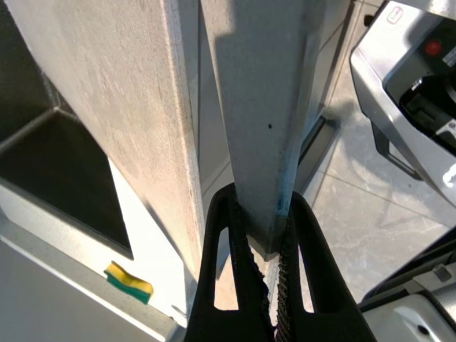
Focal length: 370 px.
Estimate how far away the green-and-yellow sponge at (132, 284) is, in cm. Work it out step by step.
Physical size ≈ 9.9 cm
Edge pixels: (106, 269), (150, 295)
Apparent size = √((150 - 106)² + (295 - 269)²) = 51 px
Depth = focal length · physical size / apparent size = 370 · 9.9 / 51 = 71.8 cm
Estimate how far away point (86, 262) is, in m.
0.81
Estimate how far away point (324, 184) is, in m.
1.59
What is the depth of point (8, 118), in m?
0.79
